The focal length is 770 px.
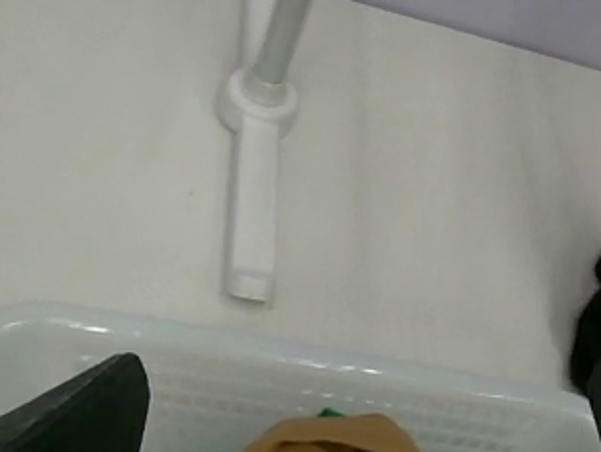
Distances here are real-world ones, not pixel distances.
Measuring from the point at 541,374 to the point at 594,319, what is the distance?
0.183 feet

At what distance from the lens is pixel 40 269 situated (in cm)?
50.6

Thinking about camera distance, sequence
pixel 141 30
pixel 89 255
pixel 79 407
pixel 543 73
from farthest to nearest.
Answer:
1. pixel 543 73
2. pixel 141 30
3. pixel 89 255
4. pixel 79 407

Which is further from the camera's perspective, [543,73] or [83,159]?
[543,73]

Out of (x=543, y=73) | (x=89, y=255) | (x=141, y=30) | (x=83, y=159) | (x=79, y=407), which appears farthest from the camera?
(x=543, y=73)

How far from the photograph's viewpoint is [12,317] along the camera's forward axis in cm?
36.9

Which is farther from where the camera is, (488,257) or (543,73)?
(543,73)

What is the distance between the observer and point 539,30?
2.505 ft

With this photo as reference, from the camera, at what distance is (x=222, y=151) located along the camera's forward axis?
0.600 meters

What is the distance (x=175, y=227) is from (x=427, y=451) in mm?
238

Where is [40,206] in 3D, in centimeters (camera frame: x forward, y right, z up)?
(53.4, -17.3, 1.2)

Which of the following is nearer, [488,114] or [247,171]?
[247,171]

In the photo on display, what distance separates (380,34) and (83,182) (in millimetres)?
329

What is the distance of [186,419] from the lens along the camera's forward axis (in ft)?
1.345

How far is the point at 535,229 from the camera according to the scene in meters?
0.628

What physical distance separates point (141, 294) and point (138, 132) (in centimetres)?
14.2

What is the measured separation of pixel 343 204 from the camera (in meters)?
0.595

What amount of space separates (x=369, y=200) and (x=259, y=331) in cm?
15.4

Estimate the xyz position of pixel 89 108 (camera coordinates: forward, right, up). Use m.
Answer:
(0.595, -0.155, 0.086)

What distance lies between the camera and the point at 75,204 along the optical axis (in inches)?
21.33

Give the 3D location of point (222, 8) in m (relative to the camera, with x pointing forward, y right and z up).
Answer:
(0.699, -0.067, 0.191)

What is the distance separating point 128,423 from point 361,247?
0.442 m

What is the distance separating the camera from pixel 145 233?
540 mm
